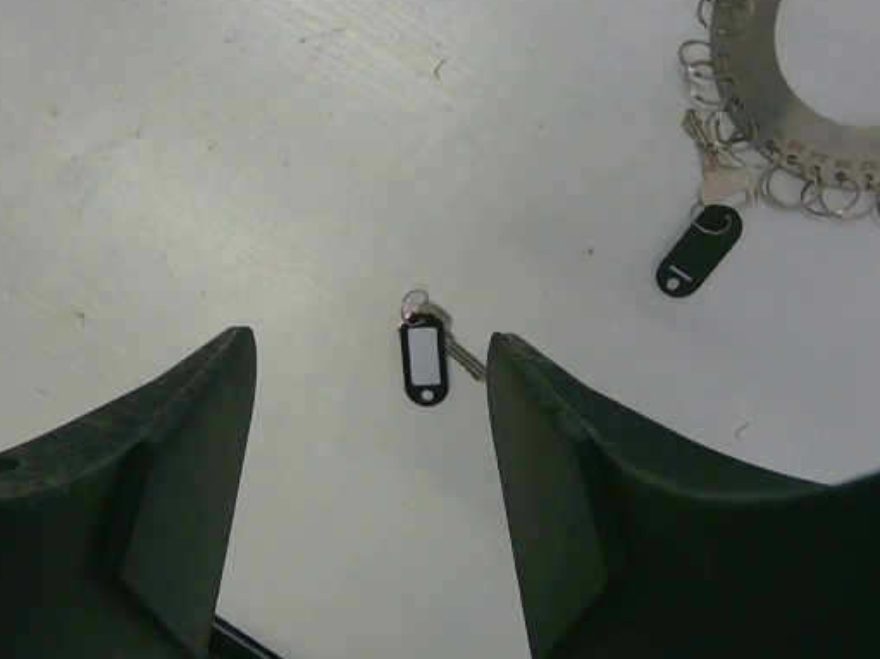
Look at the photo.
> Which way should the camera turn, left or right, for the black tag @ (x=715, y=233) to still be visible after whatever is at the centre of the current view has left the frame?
right
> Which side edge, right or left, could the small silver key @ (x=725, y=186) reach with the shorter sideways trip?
right
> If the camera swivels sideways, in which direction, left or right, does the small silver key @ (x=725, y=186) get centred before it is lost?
right
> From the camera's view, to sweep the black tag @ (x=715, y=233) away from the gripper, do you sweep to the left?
no
